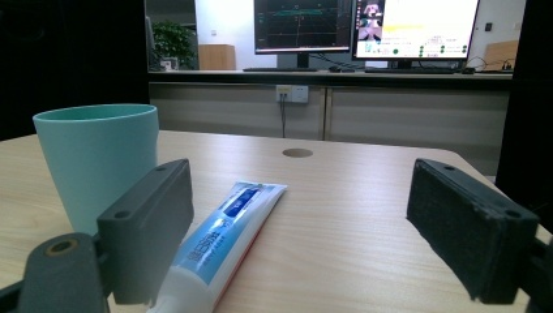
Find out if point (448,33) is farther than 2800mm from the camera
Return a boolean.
False
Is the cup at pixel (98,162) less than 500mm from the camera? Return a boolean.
True
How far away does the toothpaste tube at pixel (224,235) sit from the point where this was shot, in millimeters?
About 183mm
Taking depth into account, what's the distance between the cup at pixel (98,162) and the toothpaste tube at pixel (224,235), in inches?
About 4.2in
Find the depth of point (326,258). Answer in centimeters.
About 20.9cm
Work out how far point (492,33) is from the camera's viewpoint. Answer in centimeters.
About 246.5cm
